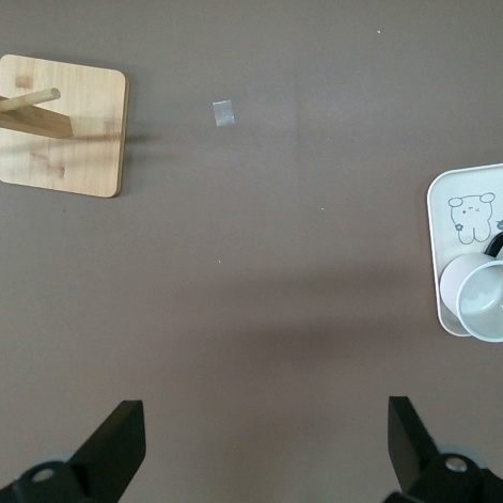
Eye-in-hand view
Q: Please report the distance between the fingertips and the black loop handle at <501, 238>. Give it in cm. Round it. Tell me briefly.
A: It's 44 cm.
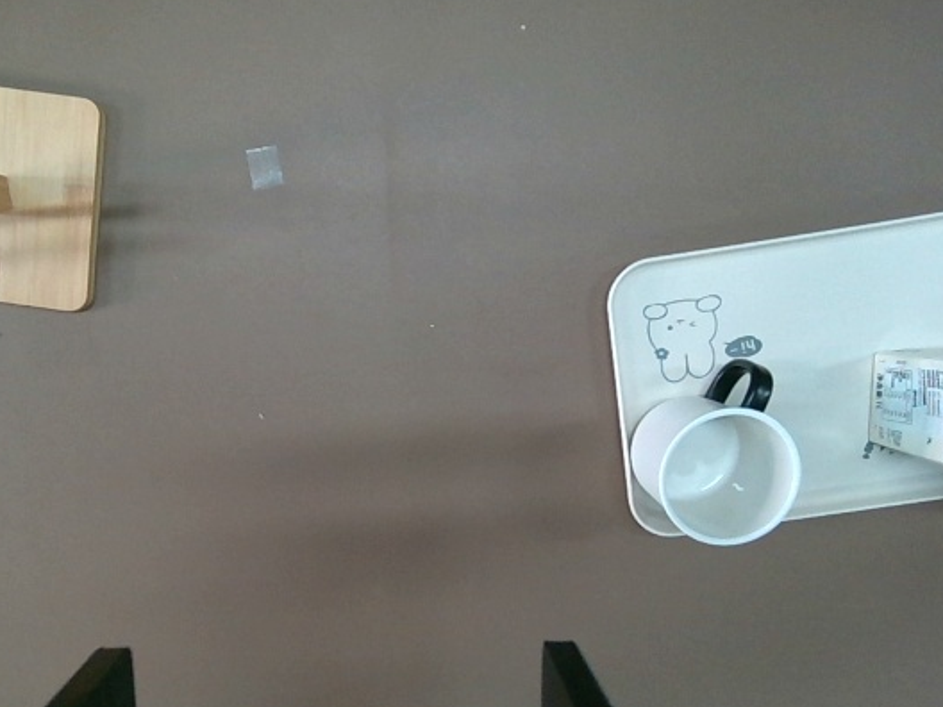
Q: Please report the distance between the fingertips and the black loop handle at <759, 391>. Give it in cm. Round it. Tell me briefly.
A: It's 41 cm.
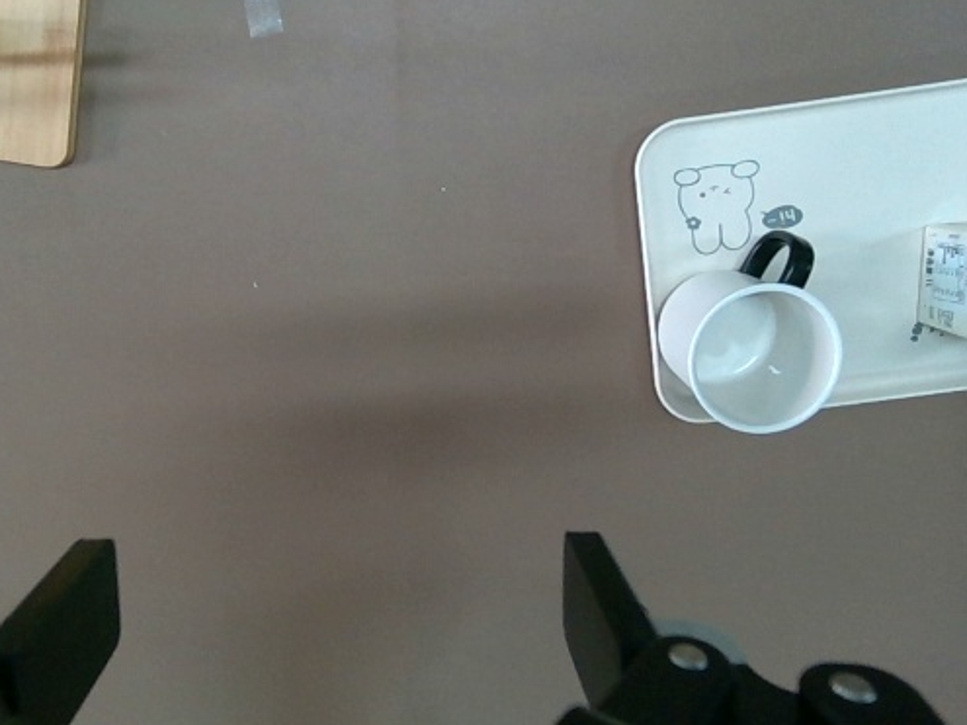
Q: Please report the distance between the fingertips and the black loop handle at <801, 256>. Give it in cm. Round it. Tell me briefly.
A: It's 42 cm.
